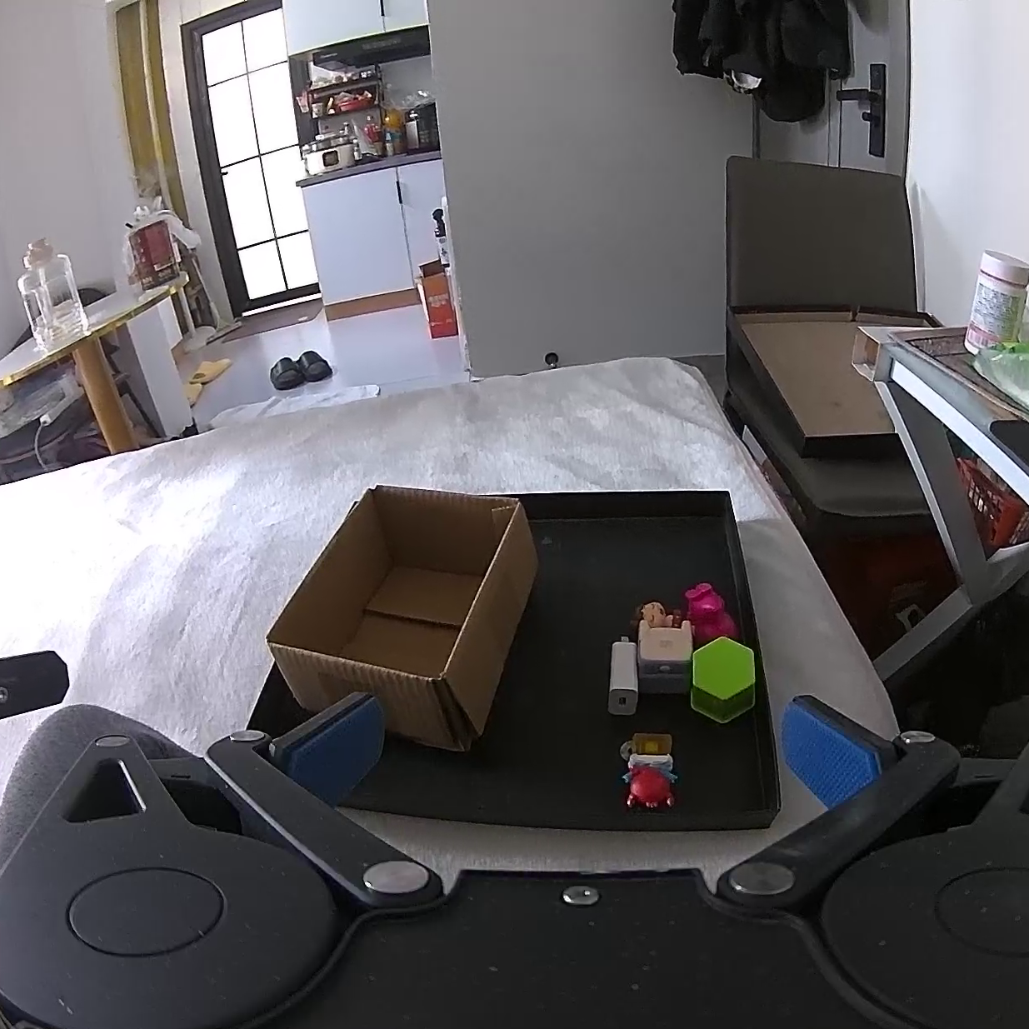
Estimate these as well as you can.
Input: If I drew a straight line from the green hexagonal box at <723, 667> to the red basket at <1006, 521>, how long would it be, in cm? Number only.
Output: 36.3
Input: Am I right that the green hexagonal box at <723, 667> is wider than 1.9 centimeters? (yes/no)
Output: Yes
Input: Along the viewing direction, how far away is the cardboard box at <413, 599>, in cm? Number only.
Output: 50.1
